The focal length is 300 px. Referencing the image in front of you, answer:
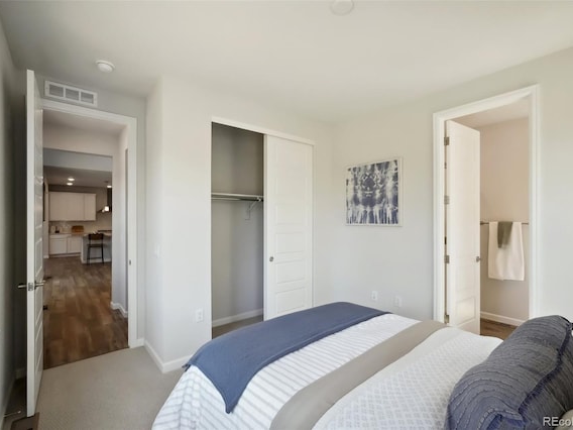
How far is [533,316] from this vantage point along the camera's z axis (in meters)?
2.30

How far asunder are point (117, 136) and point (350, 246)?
3.48 meters

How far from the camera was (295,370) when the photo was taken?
1315 mm

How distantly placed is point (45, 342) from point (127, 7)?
3336mm

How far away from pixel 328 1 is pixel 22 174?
2704 mm

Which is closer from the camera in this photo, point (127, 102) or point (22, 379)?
point (22, 379)

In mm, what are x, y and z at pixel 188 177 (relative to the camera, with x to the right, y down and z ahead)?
(-896, -345, 2684)

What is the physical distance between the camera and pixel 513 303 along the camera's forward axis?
3.69 m

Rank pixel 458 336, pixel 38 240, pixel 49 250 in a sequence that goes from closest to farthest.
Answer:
1. pixel 458 336
2. pixel 38 240
3. pixel 49 250

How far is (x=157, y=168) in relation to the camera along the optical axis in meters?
2.67

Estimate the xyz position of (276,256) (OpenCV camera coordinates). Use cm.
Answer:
(-11, 48, 341)

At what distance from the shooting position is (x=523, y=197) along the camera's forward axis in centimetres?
364

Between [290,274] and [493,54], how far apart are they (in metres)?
2.78

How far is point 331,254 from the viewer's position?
12.9ft

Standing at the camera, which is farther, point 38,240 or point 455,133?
point 455,133

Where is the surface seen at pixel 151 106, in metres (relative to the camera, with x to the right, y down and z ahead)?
(-1.32, -1.07, 2.90)

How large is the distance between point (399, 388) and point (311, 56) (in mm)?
2227

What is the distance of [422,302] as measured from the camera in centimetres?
301

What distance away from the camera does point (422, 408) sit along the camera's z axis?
102cm

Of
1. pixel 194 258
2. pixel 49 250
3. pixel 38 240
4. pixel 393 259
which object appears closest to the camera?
pixel 38 240

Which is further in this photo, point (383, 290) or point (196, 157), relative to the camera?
point (383, 290)

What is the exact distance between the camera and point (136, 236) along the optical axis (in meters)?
3.07

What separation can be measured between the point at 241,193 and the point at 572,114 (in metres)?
3.26
